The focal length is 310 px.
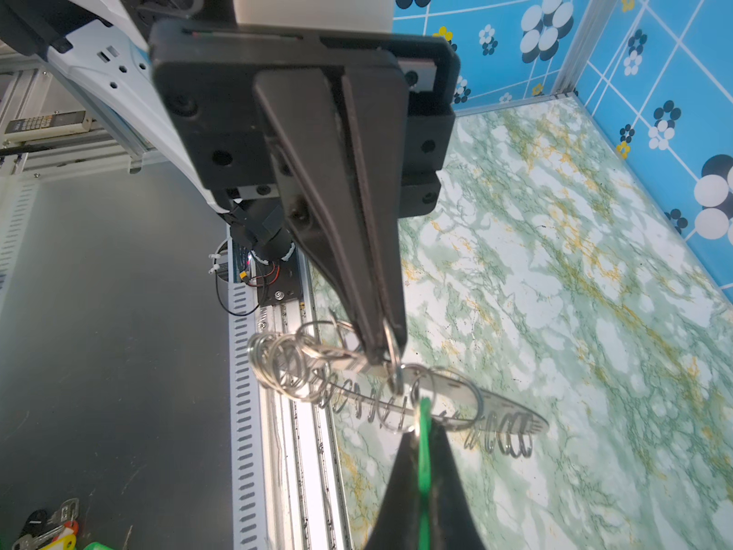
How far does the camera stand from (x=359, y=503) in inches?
16.23

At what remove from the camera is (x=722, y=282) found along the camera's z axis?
19.55 inches

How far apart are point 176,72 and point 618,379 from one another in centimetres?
60.8

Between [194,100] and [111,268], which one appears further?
[111,268]

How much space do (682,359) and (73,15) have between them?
34.23 inches

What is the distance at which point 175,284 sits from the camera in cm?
56.3

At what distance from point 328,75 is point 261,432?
46.0 cm

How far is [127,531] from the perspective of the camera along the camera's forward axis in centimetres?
42.5

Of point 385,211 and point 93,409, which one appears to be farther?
point 93,409

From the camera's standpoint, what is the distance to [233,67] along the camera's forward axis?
0.317 feet

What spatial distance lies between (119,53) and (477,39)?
2.063 ft

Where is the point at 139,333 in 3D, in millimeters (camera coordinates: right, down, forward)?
(-341, 84, 532)

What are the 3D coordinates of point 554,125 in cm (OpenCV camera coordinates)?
(45.7, -33.9, 68.0)

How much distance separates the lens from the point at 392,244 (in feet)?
0.290

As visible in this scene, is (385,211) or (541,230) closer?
(385,211)

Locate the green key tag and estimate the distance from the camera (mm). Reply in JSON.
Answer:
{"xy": [424, 428], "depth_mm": 87}

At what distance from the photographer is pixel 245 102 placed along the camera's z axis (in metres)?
0.105

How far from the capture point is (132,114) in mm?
356
